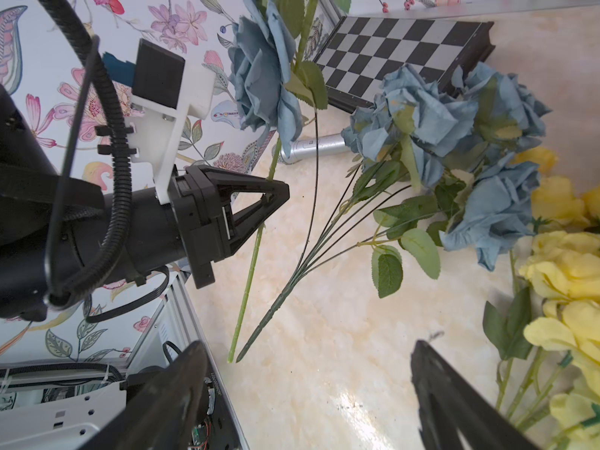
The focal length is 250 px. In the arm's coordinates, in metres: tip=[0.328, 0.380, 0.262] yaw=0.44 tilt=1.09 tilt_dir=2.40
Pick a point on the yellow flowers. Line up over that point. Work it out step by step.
Yellow flowers: at (587, 273)
Spot straight below the gripper: (444, 361)
Gap right in the image ≈ 0.117 m
Gap up in the image ≈ 0.050 m
Image right, in the arm's axes = (cos(yaw), sin(yaw)) = (cos(0.44), sin(0.44)) = (0.905, 0.426)
Image up, in the arm's axes = (-sin(yaw), cos(yaw)) = (-0.426, 0.905)
Move = gap right × image right + gap up × image up = 0.117 × (0.905, 0.426) + 0.050 × (-0.426, 0.905) = (0.085, 0.095) m
Goal = tip + move = (0.328, 0.380) + (0.085, 0.095) = (0.413, 0.475) m
Length of the move = √(0.085² + 0.095²) = 0.127 m
Already lined up (within 0.02 m)? 0.127 ≥ 0.02, so no
